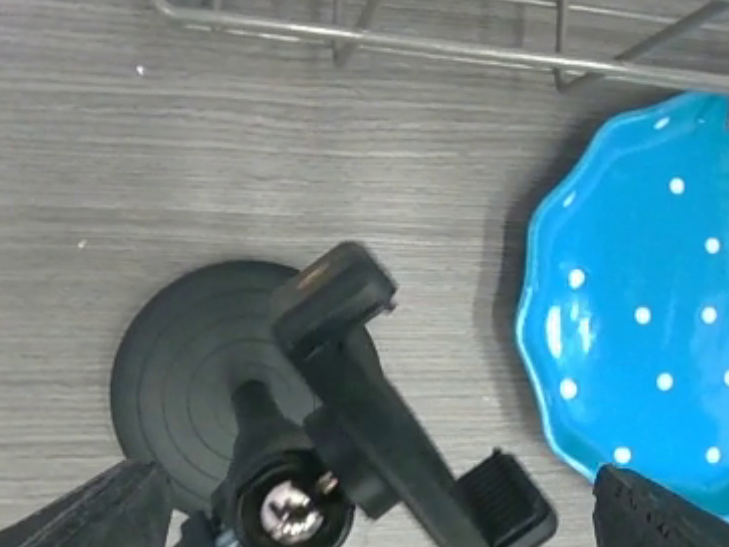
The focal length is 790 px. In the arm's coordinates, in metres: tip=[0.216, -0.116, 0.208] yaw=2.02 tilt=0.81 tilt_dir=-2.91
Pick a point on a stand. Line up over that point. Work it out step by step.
Stand: pixel (378, 491)
Spot straight below the gripper: (370, 474)
Offset right in the picture ≈ 0.002 m
Offset up in the picture ≈ -0.003 m
Picture right, in the arm's axes = (cos(yaw), sin(yaw)) = (cos(2.02), sin(2.02)) = (-0.434, 0.901)
Picture up, in the arm's axes = (-sin(yaw), cos(yaw)) = (-0.901, -0.434)
Move = offset right · picture right + offset up · picture up = 0.002 · (-0.434, 0.901) + (-0.003) · (-0.901, -0.434) = (0.002, 0.003) m
New position = tip + move = (0.216, -0.116) + (0.002, 0.003) = (0.218, -0.113) m
Distance to move = √(0.002² + 0.003²) = 0.004 m
Lined up already (within 0.02 m)? 0.004 < 0.02, so yes
